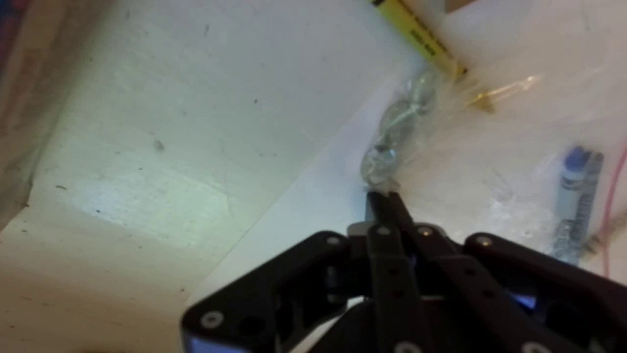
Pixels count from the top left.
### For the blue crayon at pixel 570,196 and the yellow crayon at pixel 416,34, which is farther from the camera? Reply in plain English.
Out of the blue crayon at pixel 570,196 and the yellow crayon at pixel 416,34, the one further from the camera is the blue crayon.

